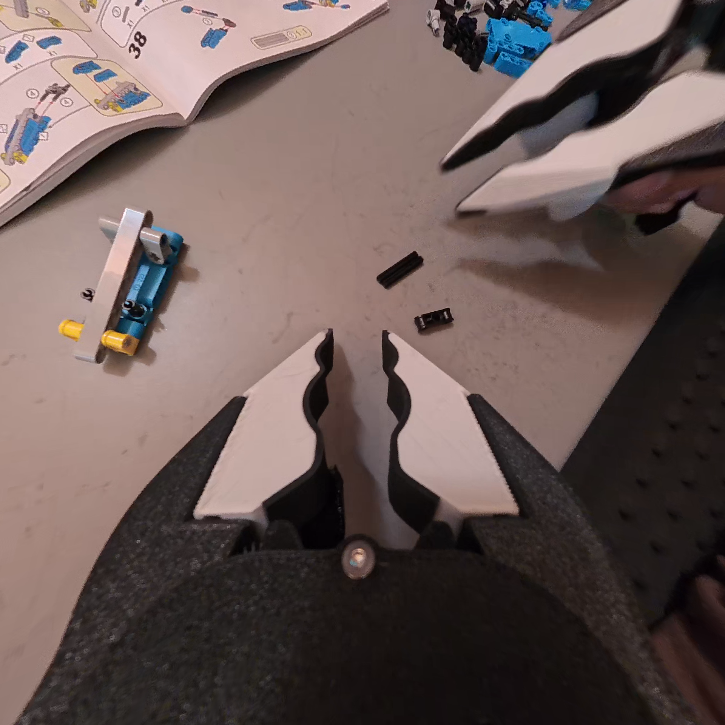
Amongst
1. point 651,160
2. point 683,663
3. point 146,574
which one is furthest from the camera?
point 683,663

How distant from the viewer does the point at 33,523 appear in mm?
123

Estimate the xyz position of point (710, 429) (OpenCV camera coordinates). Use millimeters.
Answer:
(208, 40, 182)

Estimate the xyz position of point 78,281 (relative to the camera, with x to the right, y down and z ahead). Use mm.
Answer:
(-135, -38, 145)

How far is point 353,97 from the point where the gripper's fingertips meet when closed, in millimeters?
171

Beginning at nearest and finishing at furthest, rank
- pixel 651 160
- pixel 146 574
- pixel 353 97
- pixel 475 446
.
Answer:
pixel 146 574 → pixel 475 446 → pixel 651 160 → pixel 353 97

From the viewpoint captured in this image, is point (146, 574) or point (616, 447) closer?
point (146, 574)

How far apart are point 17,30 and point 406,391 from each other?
25.2 centimetres

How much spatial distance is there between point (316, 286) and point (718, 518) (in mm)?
259

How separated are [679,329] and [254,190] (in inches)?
11.28

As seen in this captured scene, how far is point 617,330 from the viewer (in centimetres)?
21.1

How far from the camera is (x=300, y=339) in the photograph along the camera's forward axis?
0.162m

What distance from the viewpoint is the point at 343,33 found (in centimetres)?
21.2

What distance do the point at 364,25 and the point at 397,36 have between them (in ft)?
0.080

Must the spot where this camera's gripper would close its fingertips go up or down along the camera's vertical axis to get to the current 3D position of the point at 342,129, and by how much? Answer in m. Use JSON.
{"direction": "up", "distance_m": 0.136}

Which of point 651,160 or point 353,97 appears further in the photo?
point 353,97

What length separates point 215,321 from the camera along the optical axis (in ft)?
0.507

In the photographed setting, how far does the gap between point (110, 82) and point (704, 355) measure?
0.377 metres

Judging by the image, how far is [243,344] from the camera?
15.5 centimetres

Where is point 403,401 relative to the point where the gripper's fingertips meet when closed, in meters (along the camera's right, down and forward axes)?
(0.014, 0.027, -0.052)

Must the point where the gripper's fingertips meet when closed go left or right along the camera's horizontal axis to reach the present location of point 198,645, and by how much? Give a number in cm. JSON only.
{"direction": "left", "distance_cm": 2.3}

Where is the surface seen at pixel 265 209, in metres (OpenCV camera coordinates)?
(-0.055, -0.087, 0.173)

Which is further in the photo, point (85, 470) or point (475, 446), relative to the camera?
point (85, 470)

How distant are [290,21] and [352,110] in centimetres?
7.0

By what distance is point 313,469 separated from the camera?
0.233 feet

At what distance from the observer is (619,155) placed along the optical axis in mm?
124

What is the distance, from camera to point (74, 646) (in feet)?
0.148
